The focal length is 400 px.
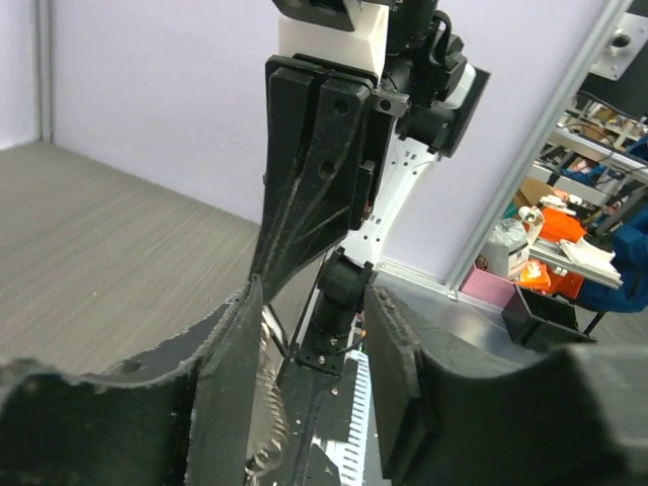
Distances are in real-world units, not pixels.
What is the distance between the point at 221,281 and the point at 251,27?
1.594 feet

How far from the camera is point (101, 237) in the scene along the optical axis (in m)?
0.679

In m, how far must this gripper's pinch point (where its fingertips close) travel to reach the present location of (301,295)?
0.579

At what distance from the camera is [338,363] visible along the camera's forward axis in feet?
1.964

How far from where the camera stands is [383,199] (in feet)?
1.830

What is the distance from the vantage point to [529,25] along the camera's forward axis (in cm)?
67.3

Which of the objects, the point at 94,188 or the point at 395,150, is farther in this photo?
the point at 94,188

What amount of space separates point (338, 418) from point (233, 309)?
46.2 cm

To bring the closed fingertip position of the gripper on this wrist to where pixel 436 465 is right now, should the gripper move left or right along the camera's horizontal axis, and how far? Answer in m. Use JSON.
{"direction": "right", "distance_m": 0.022}

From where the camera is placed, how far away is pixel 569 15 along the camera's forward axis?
65.7 centimetres

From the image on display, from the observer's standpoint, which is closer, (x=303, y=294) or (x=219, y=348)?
(x=219, y=348)

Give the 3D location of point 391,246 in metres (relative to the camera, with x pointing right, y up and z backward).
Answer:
(0.152, -0.003, -0.910)

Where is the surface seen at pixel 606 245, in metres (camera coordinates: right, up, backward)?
(0.928, -0.001, -1.293)

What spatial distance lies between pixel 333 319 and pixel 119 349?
0.985ft

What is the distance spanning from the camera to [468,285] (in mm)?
908

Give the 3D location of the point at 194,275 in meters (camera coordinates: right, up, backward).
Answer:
(-0.220, -0.052, -0.673)

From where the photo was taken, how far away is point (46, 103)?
2.881 feet

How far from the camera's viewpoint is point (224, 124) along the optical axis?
843mm

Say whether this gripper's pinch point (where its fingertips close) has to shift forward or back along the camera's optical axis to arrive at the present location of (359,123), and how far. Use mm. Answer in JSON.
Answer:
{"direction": "forward", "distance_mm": 53}

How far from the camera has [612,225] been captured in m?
1.241

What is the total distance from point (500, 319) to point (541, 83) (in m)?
0.485

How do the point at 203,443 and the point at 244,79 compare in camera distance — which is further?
the point at 244,79

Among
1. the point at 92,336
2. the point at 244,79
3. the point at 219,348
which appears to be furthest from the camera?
the point at 244,79

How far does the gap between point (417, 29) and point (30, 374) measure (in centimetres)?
27.3

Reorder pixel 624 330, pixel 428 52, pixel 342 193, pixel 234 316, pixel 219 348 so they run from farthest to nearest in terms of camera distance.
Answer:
pixel 624 330
pixel 428 52
pixel 342 193
pixel 234 316
pixel 219 348

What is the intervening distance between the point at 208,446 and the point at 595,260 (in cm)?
152.0

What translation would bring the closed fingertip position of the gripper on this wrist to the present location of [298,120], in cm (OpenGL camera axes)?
(-1.1, 8.3, -5.6)
